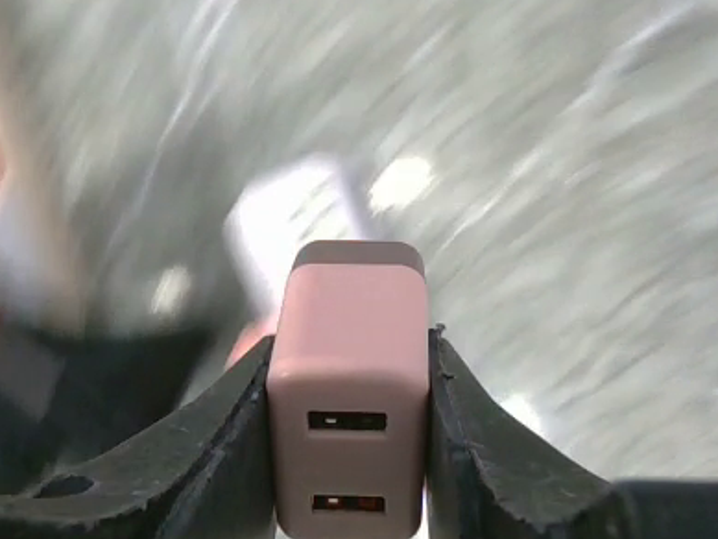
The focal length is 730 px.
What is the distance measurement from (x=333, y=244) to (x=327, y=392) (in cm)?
4.1

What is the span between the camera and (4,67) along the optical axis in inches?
15.14

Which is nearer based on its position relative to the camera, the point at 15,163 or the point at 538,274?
the point at 538,274

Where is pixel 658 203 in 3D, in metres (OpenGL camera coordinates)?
(0.121, 0.027, -0.289)

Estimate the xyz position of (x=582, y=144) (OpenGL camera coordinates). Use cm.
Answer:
(9.2, 5.1, -29.6)

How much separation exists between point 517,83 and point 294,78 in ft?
0.335

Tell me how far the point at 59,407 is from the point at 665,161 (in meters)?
0.253

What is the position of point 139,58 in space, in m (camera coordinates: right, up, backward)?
(-0.108, 0.105, -0.360)

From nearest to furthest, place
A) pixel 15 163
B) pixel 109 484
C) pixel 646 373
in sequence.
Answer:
1. pixel 109 484
2. pixel 646 373
3. pixel 15 163

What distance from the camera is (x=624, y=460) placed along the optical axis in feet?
1.009

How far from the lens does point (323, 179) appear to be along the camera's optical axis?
0.994 feet

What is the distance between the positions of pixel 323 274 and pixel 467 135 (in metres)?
0.191

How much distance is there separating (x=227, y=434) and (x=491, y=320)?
232 mm

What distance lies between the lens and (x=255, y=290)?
0.356 meters

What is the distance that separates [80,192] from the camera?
0.383m

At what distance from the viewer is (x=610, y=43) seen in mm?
286

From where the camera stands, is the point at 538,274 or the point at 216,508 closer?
the point at 216,508

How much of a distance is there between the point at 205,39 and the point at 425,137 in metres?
0.118

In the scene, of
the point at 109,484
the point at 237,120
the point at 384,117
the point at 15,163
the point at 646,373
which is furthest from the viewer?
the point at 15,163

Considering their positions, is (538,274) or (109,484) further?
(538,274)

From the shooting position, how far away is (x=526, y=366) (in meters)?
0.316

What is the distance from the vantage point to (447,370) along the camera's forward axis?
12.1 centimetres

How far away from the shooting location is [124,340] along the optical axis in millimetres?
315
